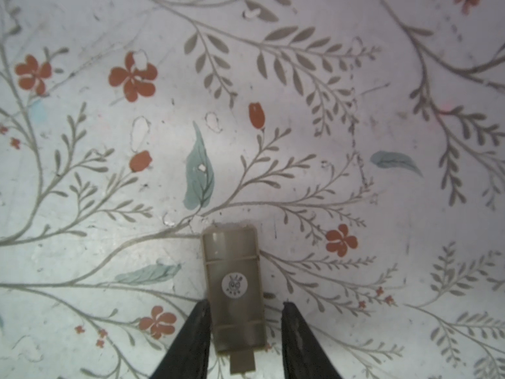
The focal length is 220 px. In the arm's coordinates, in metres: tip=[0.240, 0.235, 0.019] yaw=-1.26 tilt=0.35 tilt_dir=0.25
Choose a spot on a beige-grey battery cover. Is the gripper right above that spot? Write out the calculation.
Beige-grey battery cover: pixel (235, 287)
Where the gripper would land: (243, 311)
Error right in the picture ≈ -0.003 m
Error up in the picture ≈ 0.010 m
Picture right, in the arm's axes = (cos(yaw), sin(yaw)) = (cos(-1.26), sin(-1.26)) = (0.306, -0.952)
Picture up, in the arm's axes = (-sin(yaw), cos(yaw)) = (0.952, 0.306)
Move = error right × picture right + error up × picture up = -0.003 × (0.306, -0.952) + 0.010 × (0.952, 0.306) = (0.009, 0.006) m
Target = tip + move = (0.240, 0.235) + (0.009, 0.006) = (0.249, 0.241) m
Distance to move = √(0.009² + 0.006²) = 0.011 m
Lined up (within 0.02 m)? 0.011 < 0.02, so yes
